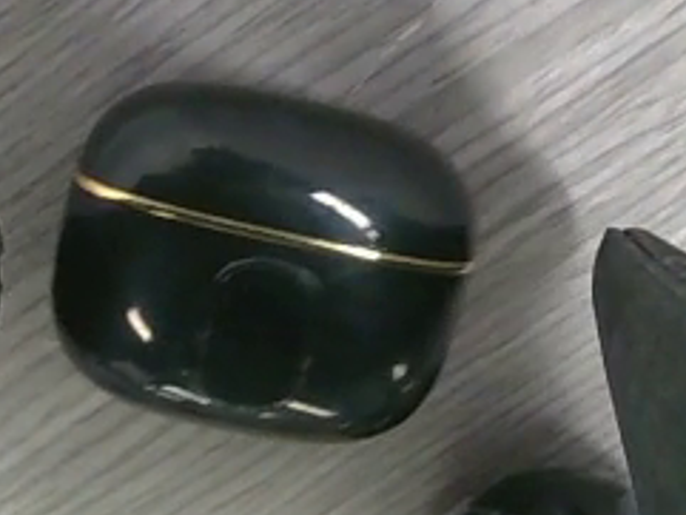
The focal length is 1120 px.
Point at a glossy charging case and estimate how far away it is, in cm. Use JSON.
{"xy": [266, 251], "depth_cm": 13.8}
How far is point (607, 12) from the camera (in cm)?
15.6
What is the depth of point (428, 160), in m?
0.149
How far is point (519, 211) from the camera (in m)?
0.161
